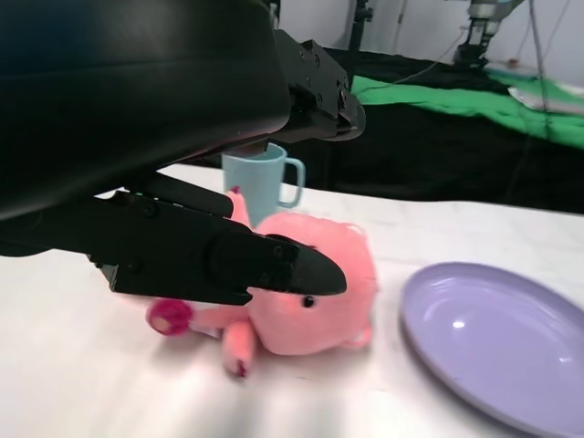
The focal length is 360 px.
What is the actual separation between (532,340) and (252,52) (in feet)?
1.342

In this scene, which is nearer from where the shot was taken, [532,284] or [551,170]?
[532,284]

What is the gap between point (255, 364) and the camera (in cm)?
30.5

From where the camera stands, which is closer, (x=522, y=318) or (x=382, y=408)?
(x=382, y=408)

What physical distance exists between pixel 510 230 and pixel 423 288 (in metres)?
0.273

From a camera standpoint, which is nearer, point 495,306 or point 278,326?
point 278,326

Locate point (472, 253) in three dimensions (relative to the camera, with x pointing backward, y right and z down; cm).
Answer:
(-50.1, 24.4, 4.8)

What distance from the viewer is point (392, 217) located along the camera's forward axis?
567 millimetres

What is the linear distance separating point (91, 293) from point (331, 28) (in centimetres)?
234.6

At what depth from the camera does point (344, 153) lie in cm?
97.9

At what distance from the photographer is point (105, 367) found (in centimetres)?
28.6

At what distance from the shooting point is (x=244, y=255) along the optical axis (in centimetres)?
10.6

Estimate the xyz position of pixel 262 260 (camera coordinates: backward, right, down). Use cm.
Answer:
(-11.2, -1.1, 1.3)

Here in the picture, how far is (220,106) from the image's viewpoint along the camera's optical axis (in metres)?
0.071

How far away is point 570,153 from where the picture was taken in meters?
0.842

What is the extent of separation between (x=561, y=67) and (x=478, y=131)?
154.6 centimetres

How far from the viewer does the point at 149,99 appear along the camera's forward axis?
0.202 feet

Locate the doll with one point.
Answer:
(316, 307)

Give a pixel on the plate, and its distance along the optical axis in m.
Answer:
(497, 342), 0.356 m
